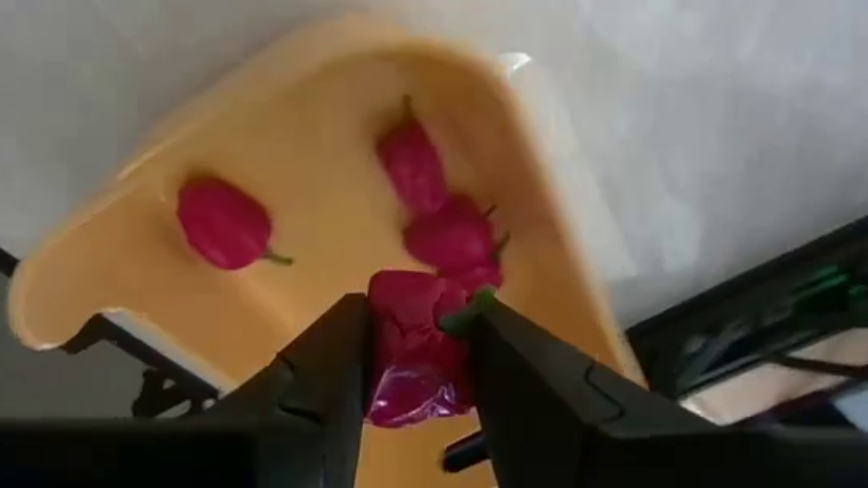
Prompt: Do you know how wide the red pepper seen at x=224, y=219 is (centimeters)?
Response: 3.2 centimetres

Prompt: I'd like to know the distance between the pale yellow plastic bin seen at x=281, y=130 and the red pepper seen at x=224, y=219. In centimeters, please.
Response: 4.1 centimetres

